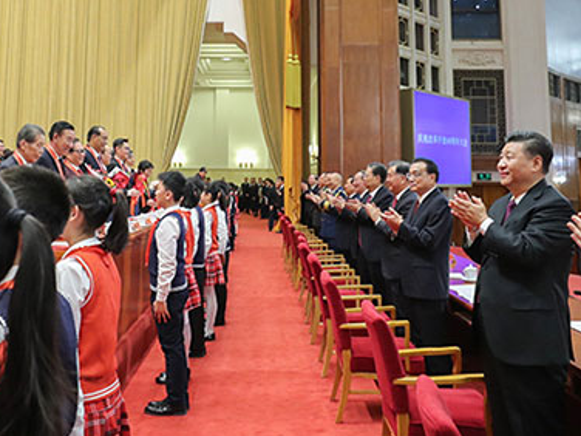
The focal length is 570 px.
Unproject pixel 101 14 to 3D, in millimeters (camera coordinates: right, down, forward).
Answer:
(-3644, -3906, 10126)

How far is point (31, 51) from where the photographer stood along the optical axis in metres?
9.88

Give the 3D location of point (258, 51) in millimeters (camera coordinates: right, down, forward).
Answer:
(-656, -3245, 10779)

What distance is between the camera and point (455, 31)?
11.5 meters

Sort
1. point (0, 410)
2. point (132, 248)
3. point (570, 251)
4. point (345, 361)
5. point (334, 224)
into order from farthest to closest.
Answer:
point (334, 224) > point (132, 248) > point (345, 361) > point (570, 251) > point (0, 410)

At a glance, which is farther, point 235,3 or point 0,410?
point 235,3

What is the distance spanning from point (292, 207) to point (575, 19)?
27.3 ft

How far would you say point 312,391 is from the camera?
11.5 ft

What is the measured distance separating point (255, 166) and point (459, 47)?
855cm

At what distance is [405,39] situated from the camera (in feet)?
33.8

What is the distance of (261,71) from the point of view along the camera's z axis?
1085 cm

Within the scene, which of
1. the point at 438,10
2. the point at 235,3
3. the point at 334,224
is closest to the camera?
the point at 334,224

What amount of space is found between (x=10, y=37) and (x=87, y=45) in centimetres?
146

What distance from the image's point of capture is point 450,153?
9.55 metres

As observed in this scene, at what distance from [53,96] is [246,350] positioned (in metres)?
7.73

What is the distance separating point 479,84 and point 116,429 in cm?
1124

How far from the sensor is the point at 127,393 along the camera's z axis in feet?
10.9

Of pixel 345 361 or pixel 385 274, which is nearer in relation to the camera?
pixel 345 361

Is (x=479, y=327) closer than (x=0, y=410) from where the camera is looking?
No

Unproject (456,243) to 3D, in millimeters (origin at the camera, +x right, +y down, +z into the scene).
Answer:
(2996, 419, 11321)

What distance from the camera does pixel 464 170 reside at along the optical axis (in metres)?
9.53

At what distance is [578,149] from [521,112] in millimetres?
3231

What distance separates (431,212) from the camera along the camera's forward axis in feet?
10.8
